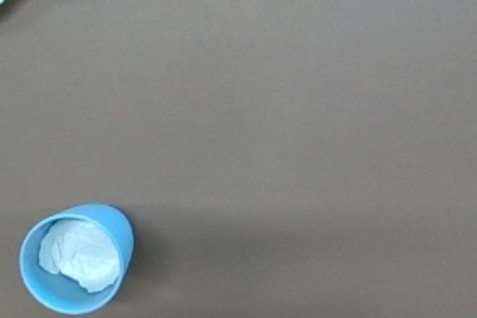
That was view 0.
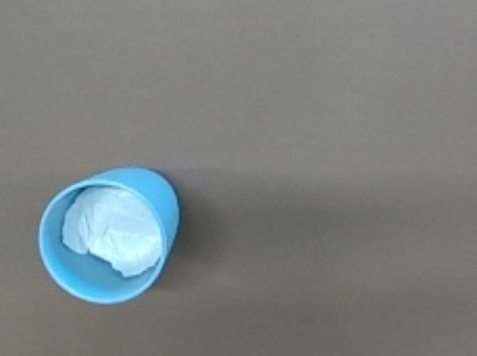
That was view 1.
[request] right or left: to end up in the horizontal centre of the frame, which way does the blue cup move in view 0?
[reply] right
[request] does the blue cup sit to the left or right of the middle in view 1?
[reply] left
